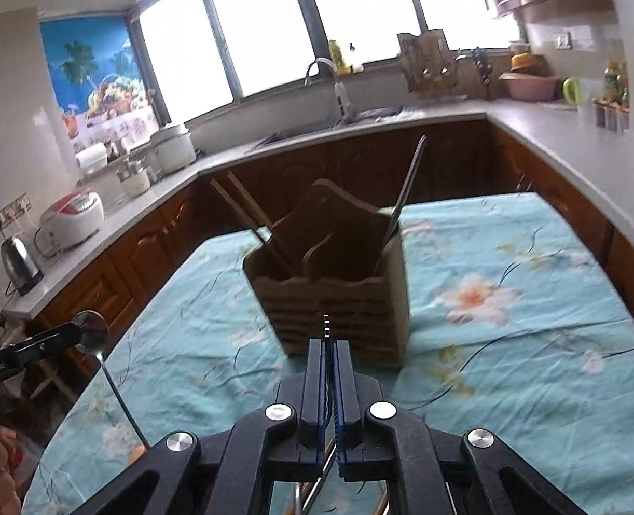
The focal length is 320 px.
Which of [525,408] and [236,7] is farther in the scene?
[236,7]

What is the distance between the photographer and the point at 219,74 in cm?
192.7

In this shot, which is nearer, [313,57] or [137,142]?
[313,57]

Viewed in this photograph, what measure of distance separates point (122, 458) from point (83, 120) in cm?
203.2

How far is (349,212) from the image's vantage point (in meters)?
0.307

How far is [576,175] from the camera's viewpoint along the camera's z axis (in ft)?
1.485

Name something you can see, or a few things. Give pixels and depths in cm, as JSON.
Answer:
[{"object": "metal utensil", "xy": [410, 175], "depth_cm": 26.6}, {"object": "spoon", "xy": [93, 330], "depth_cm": 20.3}]

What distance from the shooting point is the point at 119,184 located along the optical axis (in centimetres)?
161.1

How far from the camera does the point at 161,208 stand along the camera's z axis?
132.1 cm

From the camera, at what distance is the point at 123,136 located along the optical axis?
70.88 inches

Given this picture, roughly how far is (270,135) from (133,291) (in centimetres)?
130.8

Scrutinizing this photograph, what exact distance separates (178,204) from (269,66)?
115.0cm

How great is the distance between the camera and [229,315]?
1.574 ft

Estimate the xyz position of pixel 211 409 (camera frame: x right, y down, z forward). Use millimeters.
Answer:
(-123, 175, 327)

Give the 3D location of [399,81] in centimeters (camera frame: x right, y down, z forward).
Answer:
(46.0, -100.0, 157.2)

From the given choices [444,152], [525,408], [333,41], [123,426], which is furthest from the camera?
[333,41]

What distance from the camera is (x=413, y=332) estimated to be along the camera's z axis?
0.347 meters

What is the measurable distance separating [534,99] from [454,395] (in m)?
1.590
